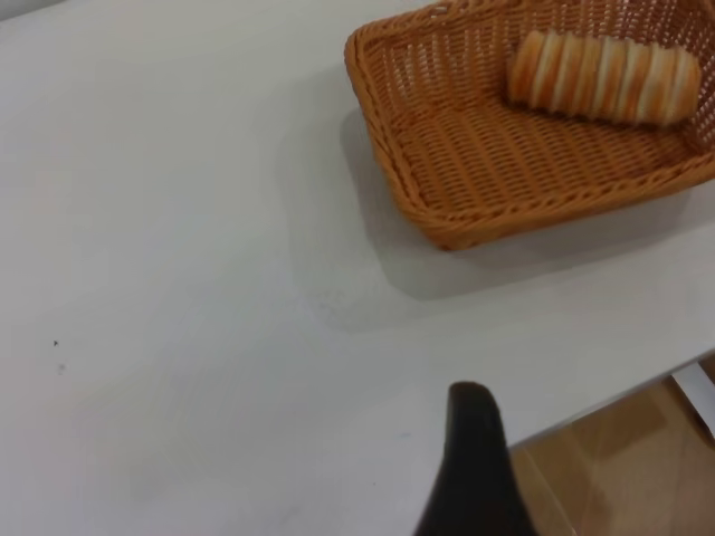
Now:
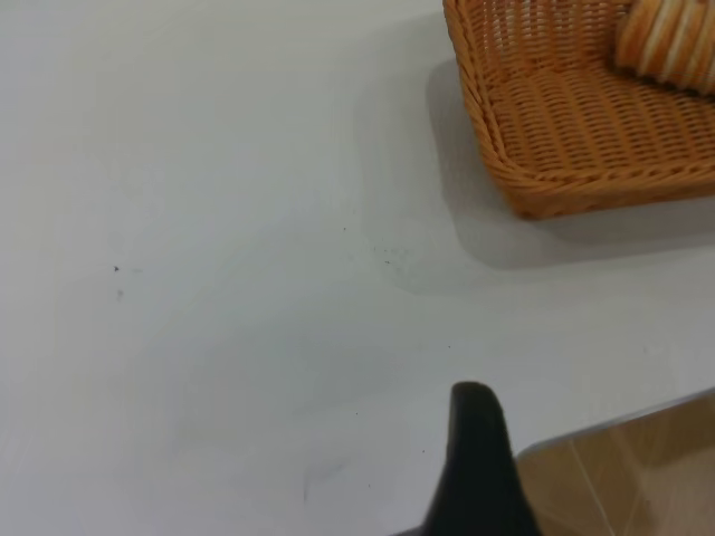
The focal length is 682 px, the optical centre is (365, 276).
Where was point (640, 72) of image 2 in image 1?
[532, 105]
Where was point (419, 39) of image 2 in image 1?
[328, 90]
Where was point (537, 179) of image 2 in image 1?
[448, 219]
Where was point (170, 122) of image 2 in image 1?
[93, 192]
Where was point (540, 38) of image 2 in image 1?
[439, 81]
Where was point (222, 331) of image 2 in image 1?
[167, 393]
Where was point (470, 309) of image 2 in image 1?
[404, 343]
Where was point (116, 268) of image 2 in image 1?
[55, 341]
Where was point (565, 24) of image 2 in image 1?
[460, 66]
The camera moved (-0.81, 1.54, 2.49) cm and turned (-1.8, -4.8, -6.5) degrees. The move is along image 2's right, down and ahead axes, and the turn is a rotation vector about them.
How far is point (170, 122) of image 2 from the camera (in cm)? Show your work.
In image 1: (93, 192)
Lens distortion: small
Corrected for the turn = (93, 192) rotated by (1.8, 4.8, 6.5) degrees = (168, 146)
Disparity in y = 146 − 122 = 24 px
Pixels from centre = 146 − 276 = -130 px
Depth = (focal length × move down − pixels from centre × move ahead) / disparity = (682 × 1.54 − (-130) × 2.49) / 24 = (1050.28 − (-323.7)) / 24 = 1373.98 / 24 = 57.2 cm
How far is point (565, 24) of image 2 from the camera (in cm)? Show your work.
In image 1: (460, 66)
Lens distortion: small
Corrected for the turn = (460, 66) rotated by (1.8, 4.8, 6.5) degrees = (545, 54)
Disparity in y = 54 − 24 = 30 px
Pixels from centre = 54 − 276 = -222 px
Depth = (focal length × move down − pixels from centre × move ahead) / disparity = (682 × 1.54 − (-222) × 2.49) / 30 = (1050.28 − (-552.78)) / 30 = 1603.06 / 30 = 53.4 cm
